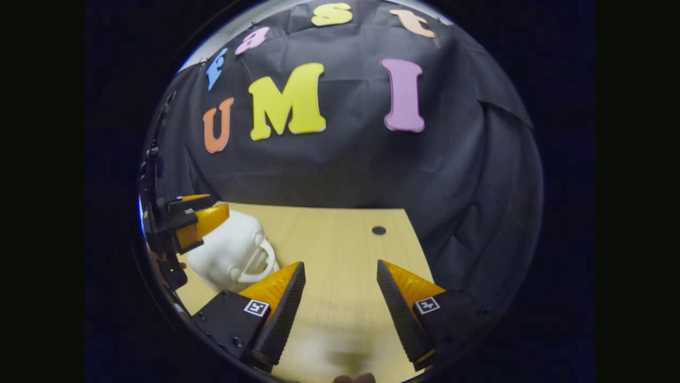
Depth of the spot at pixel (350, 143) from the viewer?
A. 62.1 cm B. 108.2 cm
A
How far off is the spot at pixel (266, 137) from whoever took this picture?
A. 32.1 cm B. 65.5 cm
B
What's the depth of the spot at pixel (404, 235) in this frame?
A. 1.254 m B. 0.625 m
B
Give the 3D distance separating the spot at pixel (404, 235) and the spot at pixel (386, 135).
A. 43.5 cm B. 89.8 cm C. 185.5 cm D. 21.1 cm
A
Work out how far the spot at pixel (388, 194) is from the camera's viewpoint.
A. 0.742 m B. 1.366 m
A
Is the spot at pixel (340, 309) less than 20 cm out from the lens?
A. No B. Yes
A
